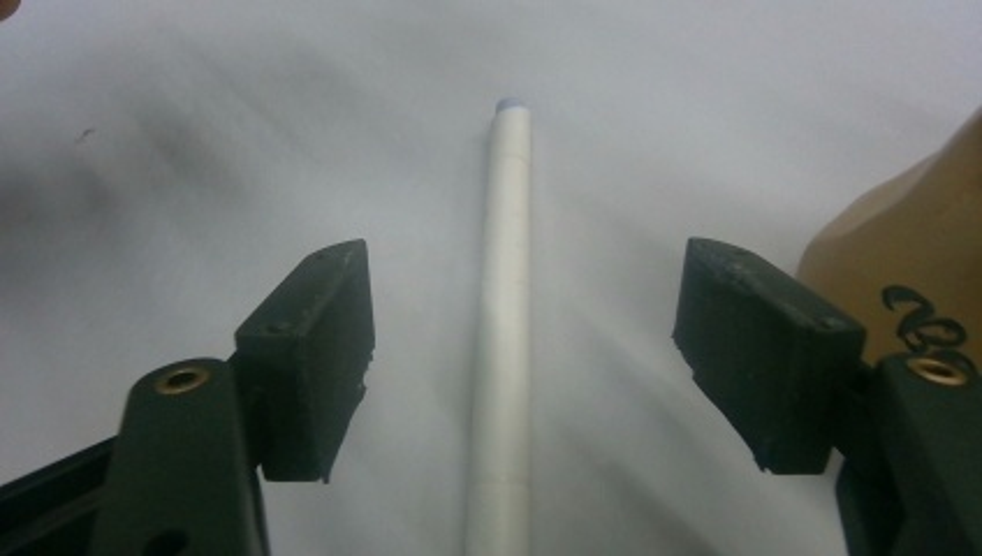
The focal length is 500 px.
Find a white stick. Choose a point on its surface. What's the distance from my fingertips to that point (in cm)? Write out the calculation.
Where the fingertips would meet: pixel (529, 316), depth ≈ 11.2 cm
White stick: pixel (503, 432), depth ≈ 10.9 cm
Forward = object depth - fingertip depth = 10.9 - 11.2 = -0.3 cm
Right of the fingertips ≈ -0.6 cm
Down from the fingertips ≈ 2.5 cm
Total distance = sqrt(forward^2 + right^2 + down^2) = sqrt((-0.3)^2 + (-0.6)^2 + 2.5^2) = 2.6 cm
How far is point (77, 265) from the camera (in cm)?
14.6
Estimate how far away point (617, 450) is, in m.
0.110
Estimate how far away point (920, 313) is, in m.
0.087
